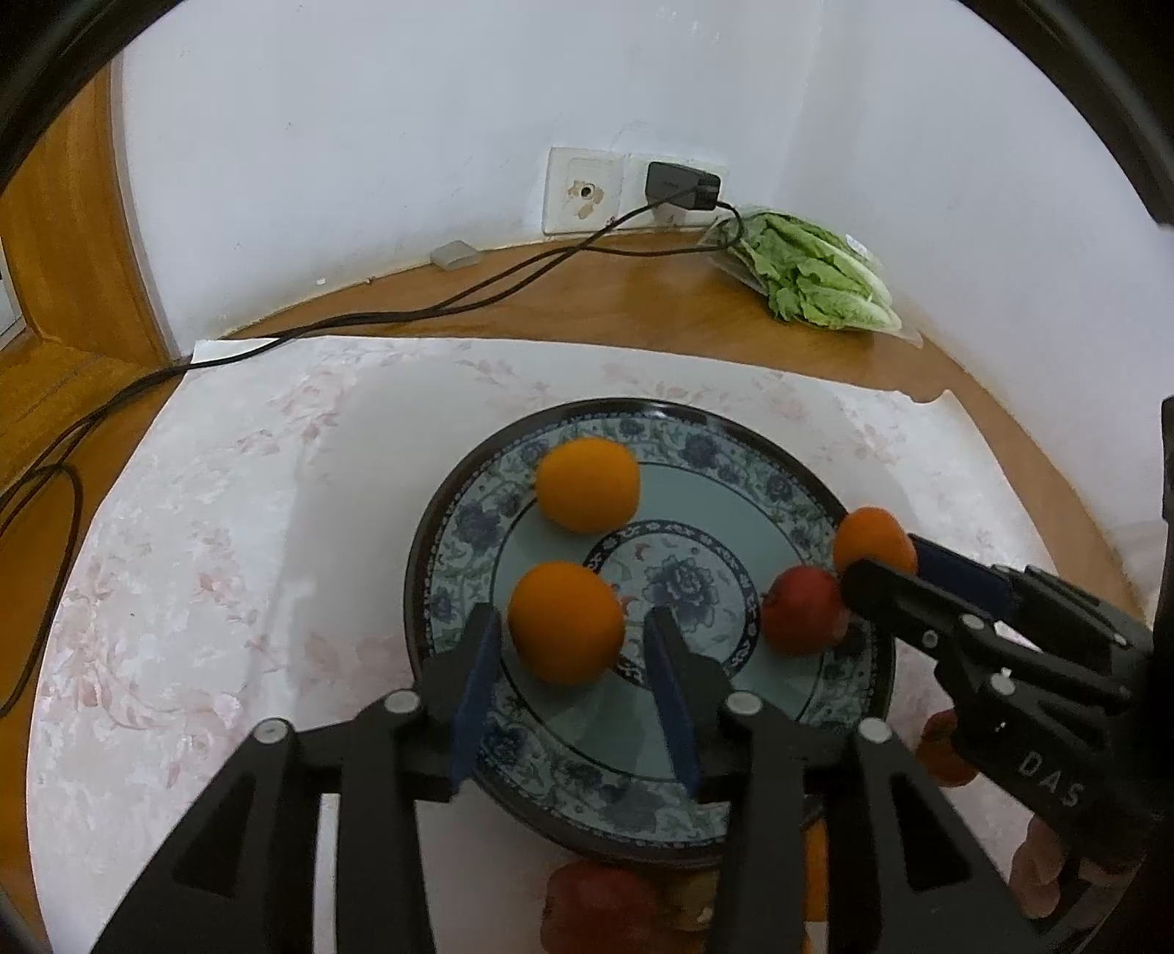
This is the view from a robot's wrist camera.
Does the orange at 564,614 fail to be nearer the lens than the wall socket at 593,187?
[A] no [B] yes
A

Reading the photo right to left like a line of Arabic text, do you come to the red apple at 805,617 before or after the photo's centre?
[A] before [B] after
A

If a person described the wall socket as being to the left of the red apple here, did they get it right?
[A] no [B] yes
B

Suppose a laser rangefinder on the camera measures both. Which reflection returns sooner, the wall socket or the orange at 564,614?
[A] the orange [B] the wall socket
A

